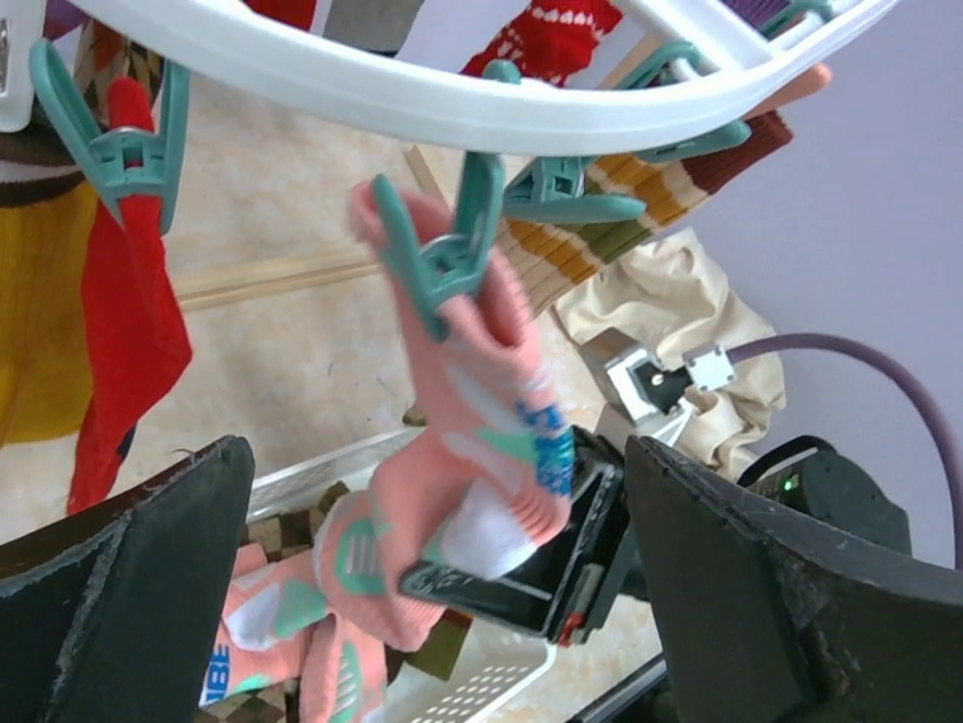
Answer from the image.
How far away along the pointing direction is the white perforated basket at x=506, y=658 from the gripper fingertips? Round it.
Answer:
~7 cm
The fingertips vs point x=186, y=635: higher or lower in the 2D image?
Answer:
Higher
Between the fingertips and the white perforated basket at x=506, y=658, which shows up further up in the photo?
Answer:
The fingertips
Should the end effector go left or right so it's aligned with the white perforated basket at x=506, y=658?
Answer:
Right
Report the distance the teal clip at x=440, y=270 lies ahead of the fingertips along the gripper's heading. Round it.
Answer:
~4 cm
